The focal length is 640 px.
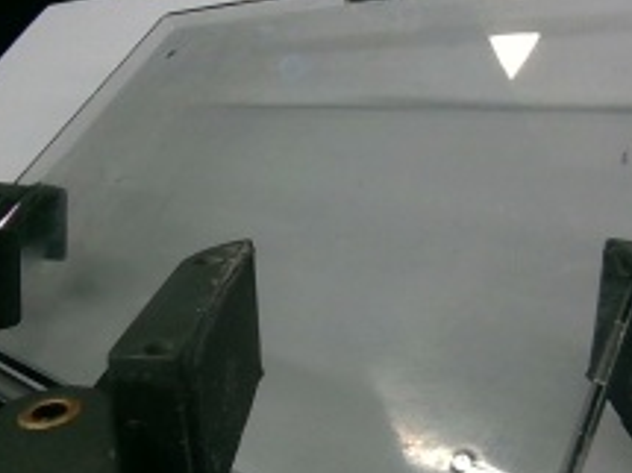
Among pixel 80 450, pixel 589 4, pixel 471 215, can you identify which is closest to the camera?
pixel 80 450

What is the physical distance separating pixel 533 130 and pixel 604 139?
0.019 meters

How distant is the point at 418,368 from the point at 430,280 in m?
0.025

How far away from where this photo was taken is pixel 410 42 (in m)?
0.216

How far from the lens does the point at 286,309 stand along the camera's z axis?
6.69 inches

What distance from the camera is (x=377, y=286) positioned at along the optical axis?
0.156 m

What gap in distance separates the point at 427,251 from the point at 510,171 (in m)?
0.029

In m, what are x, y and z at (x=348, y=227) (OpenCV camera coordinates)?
(0.009, -0.002, 0.177)

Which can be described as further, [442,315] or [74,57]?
[74,57]

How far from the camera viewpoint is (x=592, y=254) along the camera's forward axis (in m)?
0.126

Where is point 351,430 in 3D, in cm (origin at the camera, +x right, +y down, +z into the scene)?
(0.8, 4.0, 13.0)

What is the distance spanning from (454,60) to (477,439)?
127 millimetres

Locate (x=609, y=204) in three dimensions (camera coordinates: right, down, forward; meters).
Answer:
(0.064, -0.007, 0.133)

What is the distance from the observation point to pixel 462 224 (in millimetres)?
155

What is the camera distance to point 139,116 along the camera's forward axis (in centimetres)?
29.6

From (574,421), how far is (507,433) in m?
0.012

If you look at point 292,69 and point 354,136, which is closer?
point 354,136

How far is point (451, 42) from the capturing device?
0.667 ft

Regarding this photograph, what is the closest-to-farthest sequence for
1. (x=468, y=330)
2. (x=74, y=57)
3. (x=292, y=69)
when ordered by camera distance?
1. (x=468, y=330)
2. (x=292, y=69)
3. (x=74, y=57)

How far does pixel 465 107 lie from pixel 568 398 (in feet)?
0.327

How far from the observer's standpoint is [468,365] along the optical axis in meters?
0.123

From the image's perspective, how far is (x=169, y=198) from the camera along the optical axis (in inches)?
9.40
